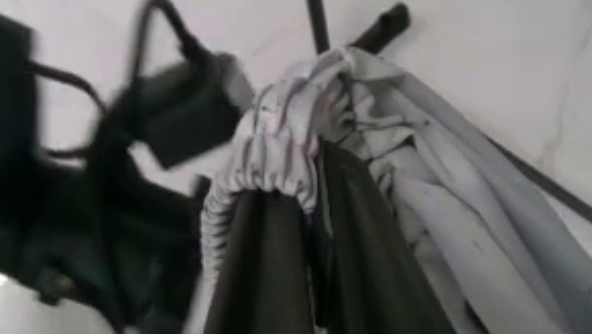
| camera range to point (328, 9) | 128 cm |
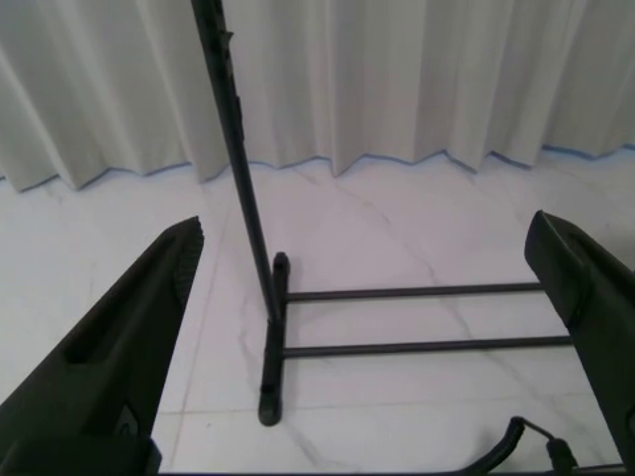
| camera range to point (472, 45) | 110 cm |
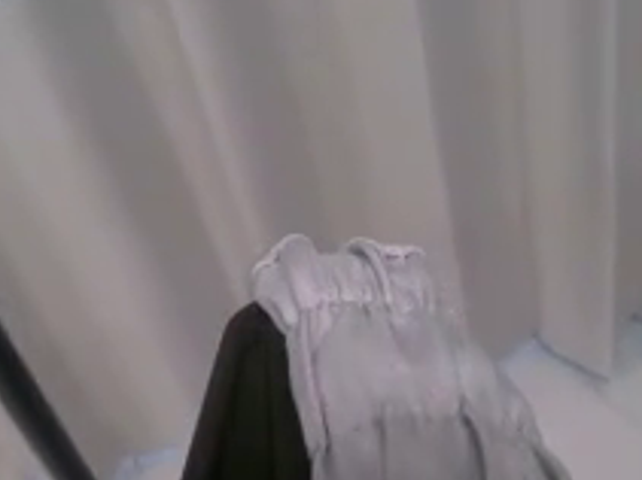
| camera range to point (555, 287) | 144 cm |
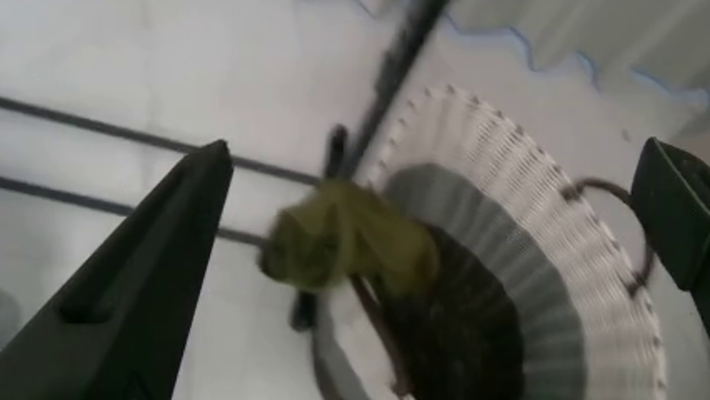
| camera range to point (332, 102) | 114 cm |
